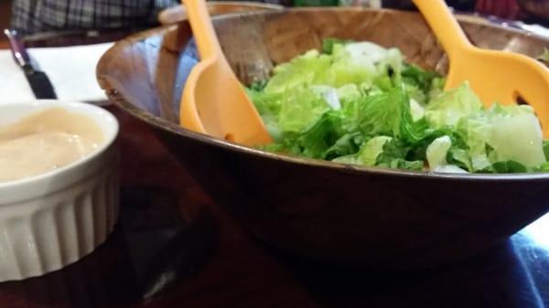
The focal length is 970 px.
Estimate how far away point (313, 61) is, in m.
1.168
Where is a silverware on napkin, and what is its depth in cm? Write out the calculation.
Pixel: (28, 68)
Edges: (5, 29), (48, 98)
Size in pixels = sqrt((48 - 5)^2 + (98 - 29)^2) = 81 px
Real size ≈ 10.0 cm
Distance from the camera = focal length * real size / size in pixels = 970 * 10.0 / 81 = 119.8 cm
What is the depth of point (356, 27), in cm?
121.9
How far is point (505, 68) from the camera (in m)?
1.065
